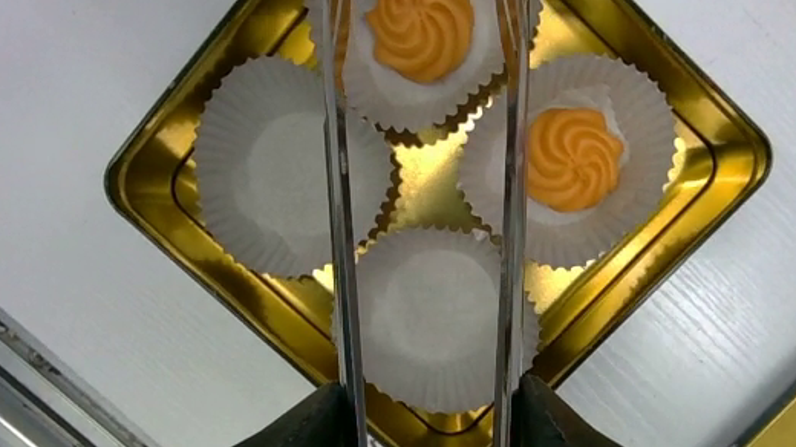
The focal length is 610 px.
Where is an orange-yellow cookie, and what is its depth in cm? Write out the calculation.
Pixel: (423, 19)
Opposite edges: (376, 1), (469, 47)
Size in the image = √((469 − 376)² + (47 − 1)²) = 104 px
True size ≈ 3.9 cm
Distance = focal length × true size ÷ size in the image = 610 × 3.9 ÷ 104 = 22.9 cm
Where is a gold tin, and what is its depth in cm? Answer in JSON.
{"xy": [721, 163], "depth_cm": 23.4}
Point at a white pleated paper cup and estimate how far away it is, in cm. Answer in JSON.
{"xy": [259, 147], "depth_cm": 24.3}
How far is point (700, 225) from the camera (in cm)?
21.9
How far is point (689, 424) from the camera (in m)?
0.272
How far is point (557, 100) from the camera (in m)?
0.237
